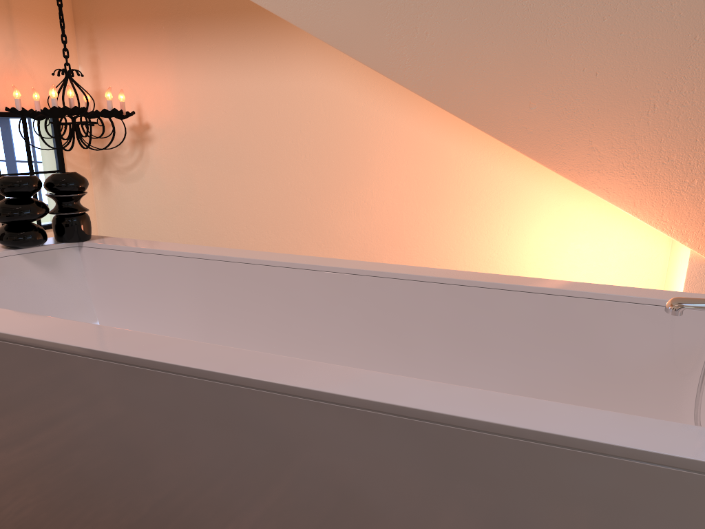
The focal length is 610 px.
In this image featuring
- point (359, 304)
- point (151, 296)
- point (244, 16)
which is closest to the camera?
point (359, 304)

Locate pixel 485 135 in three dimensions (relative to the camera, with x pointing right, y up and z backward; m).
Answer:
(0.61, 0.71, -2.81)

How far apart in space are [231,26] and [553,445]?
301cm

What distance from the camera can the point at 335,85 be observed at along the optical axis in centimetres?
302

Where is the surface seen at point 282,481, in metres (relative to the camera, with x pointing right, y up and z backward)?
(-0.10, -0.29, -0.91)

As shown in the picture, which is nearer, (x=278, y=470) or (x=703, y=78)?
(x=278, y=470)

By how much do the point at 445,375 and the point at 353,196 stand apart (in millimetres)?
1768

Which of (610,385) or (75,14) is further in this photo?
(75,14)

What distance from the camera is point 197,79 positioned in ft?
10.8

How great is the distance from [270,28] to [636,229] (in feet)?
6.59

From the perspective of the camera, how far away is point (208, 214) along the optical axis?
3.49 metres

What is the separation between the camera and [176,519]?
1035mm

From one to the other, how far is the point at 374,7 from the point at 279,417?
1.32 metres

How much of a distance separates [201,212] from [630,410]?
106 inches

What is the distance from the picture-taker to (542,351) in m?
1.41

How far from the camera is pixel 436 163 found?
2928mm

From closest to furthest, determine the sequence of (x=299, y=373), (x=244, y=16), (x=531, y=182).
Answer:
(x=299, y=373) < (x=531, y=182) < (x=244, y=16)

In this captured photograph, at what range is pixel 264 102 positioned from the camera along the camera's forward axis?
3187 mm

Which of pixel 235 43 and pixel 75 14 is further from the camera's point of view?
pixel 75 14

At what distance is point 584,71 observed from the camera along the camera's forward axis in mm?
1684

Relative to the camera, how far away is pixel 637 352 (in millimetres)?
1336

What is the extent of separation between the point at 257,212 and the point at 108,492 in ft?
7.95

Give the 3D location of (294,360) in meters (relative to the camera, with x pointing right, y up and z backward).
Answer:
(-0.09, -0.11, -0.93)
